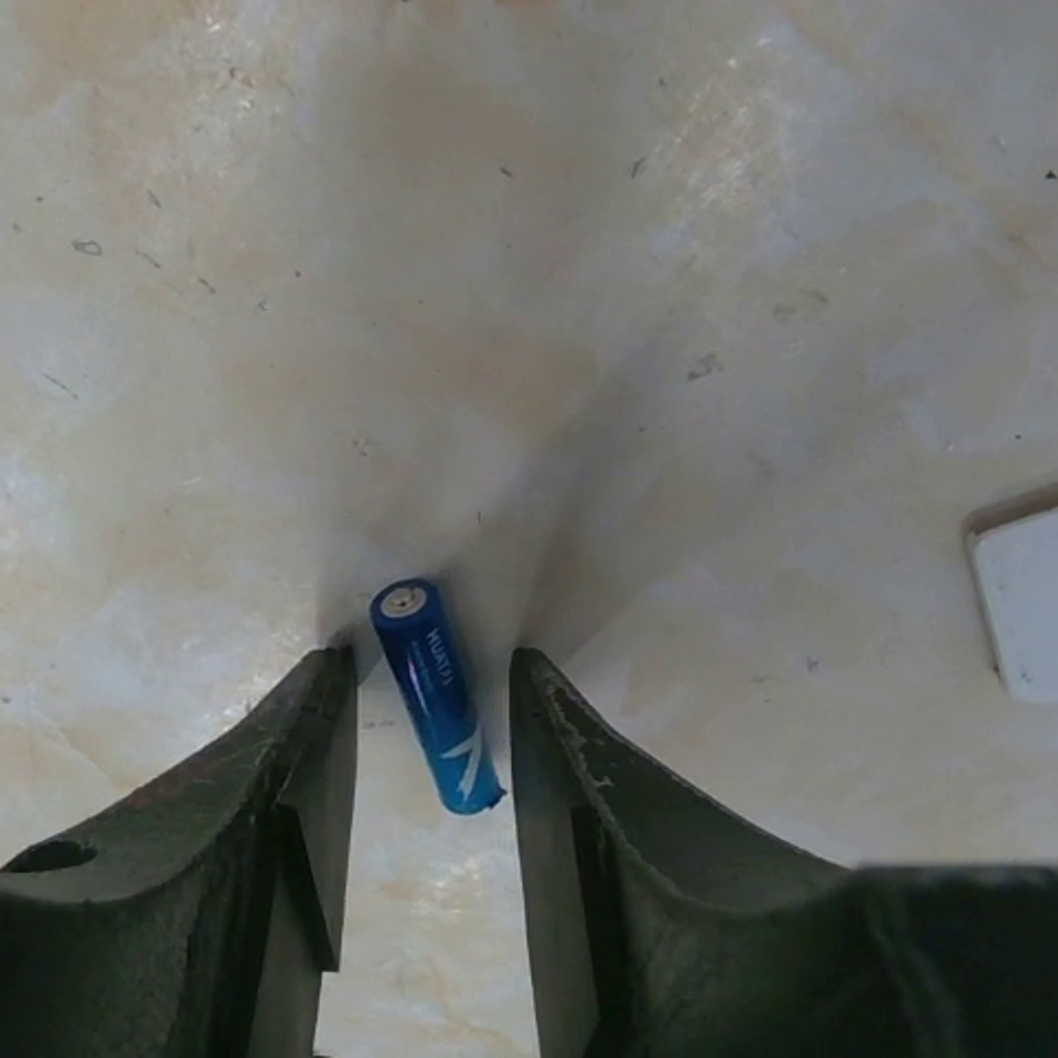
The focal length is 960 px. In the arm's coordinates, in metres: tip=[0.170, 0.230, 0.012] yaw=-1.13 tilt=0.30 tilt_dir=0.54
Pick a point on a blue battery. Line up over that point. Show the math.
Blue battery: pixel (408, 605)
Spot straight below the gripper: (426, 666)
Gap right in the picture ~ -0.002 m
Gap up in the picture ~ 0.014 m
Picture right, in the arm's axes = (cos(yaw), sin(yaw)) = (cos(-1.13), sin(-1.13)) = (0.427, -0.904)
Picture up, in the arm's axes = (-sin(yaw), cos(yaw)) = (0.904, 0.427)
Move = gap right * picture right + gap up * picture up = -0.002 * (0.427, -0.904) + 0.014 * (0.904, 0.427) = (0.012, 0.008) m
New position = tip + move = (0.170, 0.230) + (0.012, 0.008) = (0.182, 0.238) m
Distance to move = sqrt(0.012**2 + 0.008**2) = 0.014 m
Lined up already (within 0.02 m)? 0.014 < 0.02, so yes
